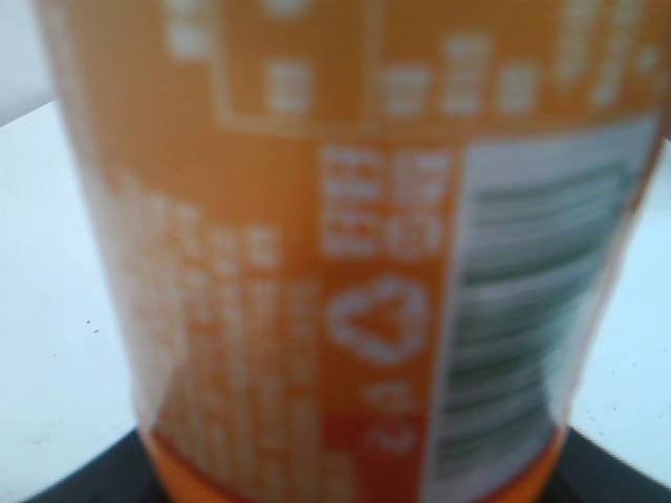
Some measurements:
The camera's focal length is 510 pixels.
Please report how much more distance separates the camera from point 29,365 than from point 630,429.
(A) 6 mm (B) 14 mm (C) 3 mm (D) 29 mm
(D)
Could you tell me how far apart point 6,324 and point 598,386 really are?
(A) 262 mm (B) 572 mm (C) 120 mm (D) 55 mm
(A)
depth of point 6,324
(A) 115 mm (B) 242 mm
(B)
Depth of point 598,386 from the viewer?
(A) 336 mm (B) 210 mm
(B)
Distance of point 100,334 from the lens?
(A) 138 mm (B) 236 mm (C) 47 mm (D) 81 mm
(B)
Which is farther away in this picture, point 644,358 or point 3,28?
(A) point 644,358 (B) point 3,28
(B)
